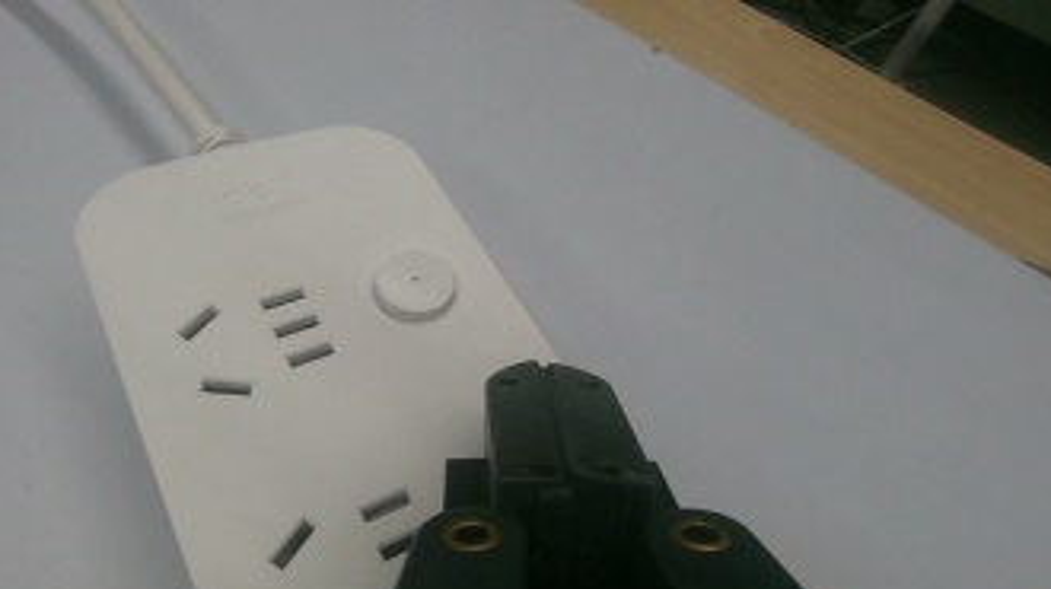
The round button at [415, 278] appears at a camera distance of 0.12 m.
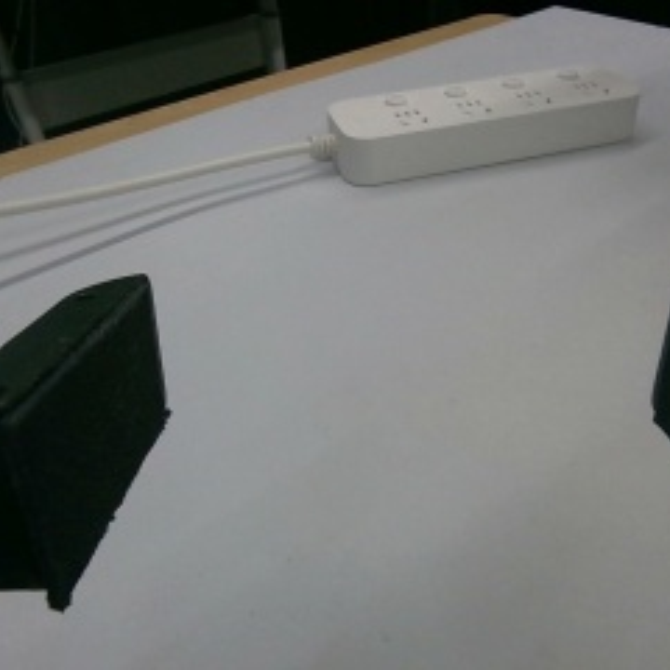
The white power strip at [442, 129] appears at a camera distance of 0.36 m.
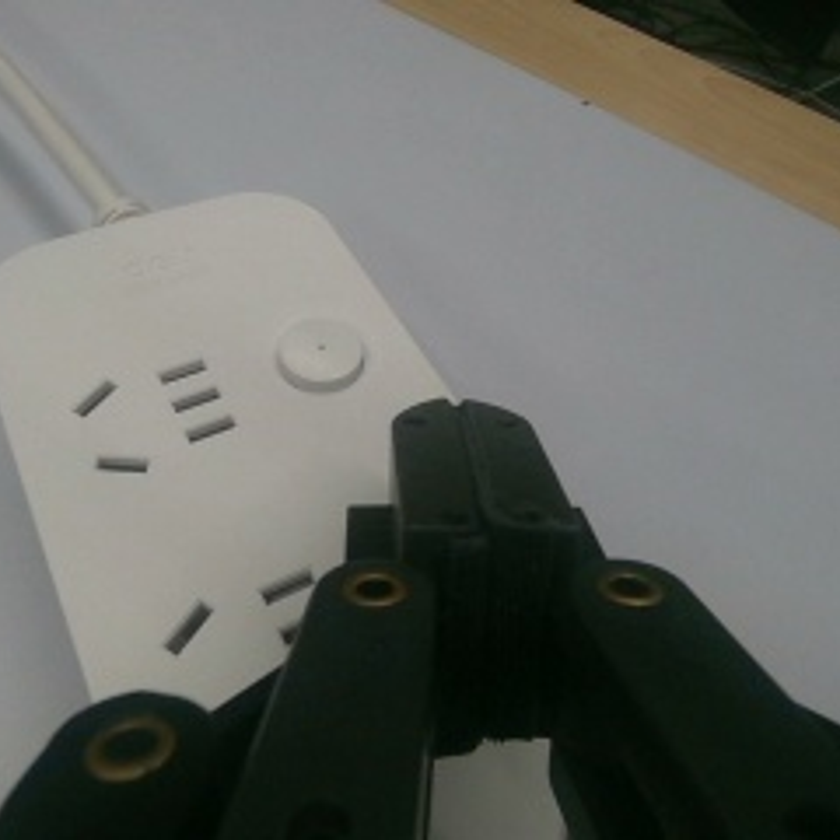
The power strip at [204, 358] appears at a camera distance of 0.13 m.
